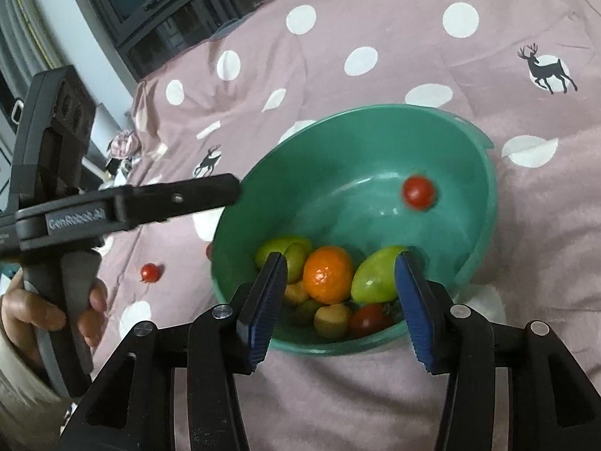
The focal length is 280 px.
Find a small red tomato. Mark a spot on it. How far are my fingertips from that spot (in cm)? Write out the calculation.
Where the fingertips would meet: at (344, 263), depth ≈ 12.9 cm
Small red tomato: at (418, 192), depth ≈ 22.8 cm
Ahead = object depth - fingertip depth = 22.8 - 12.9 = 9.9 cm
Right of the fingertips ≈ 6.3 cm
Down from the fingertips ≈ -3.1 cm
Distance = √(ahead² + right² + down²) = √(9.9² + 6.3² + (-3.1)²) = 12.1 cm
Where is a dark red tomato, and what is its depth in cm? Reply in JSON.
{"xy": [367, 319], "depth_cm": 16.9}
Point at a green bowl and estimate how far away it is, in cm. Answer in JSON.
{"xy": [485, 166], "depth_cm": 14.7}
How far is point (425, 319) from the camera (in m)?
0.075
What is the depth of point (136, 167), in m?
0.610
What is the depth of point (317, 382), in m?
0.157
